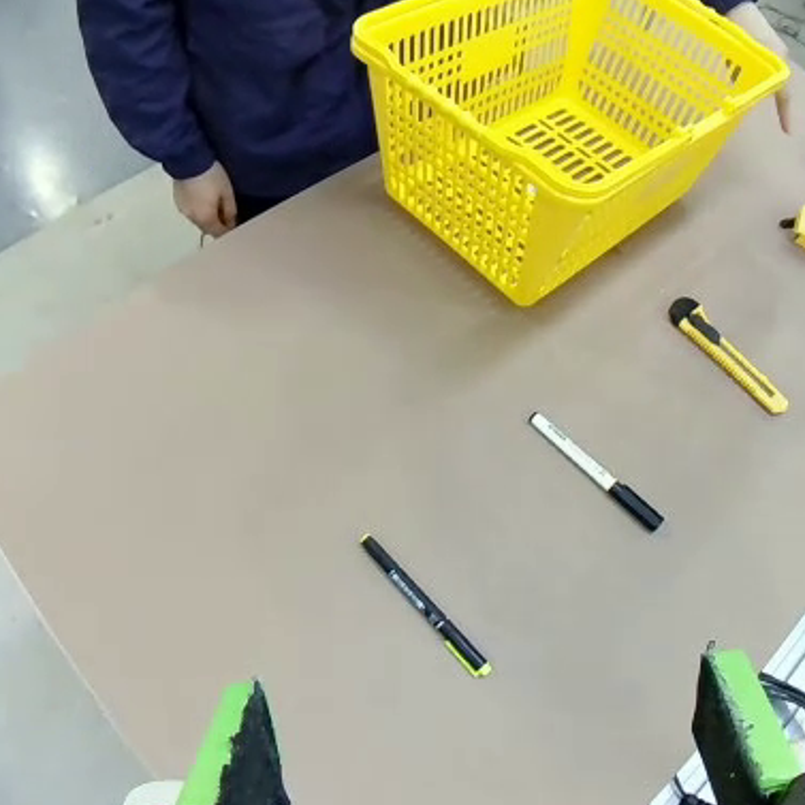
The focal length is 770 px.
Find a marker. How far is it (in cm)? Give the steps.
Pixel: (590, 466)
Edge pixels: (533, 414), (659, 526)
Apparent span = √((659 − 533)² + (526 − 414)²) = 169 px
Actual span ≈ 13.7 cm
Depth = focal length × actual span ÷ apparent span = 770 × 13.7 ÷ 169 = 62.4 cm
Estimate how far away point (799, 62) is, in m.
2.668
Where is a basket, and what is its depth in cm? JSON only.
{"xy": [556, 99], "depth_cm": 81.4}
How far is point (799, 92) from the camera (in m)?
0.942
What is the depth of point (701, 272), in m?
0.737
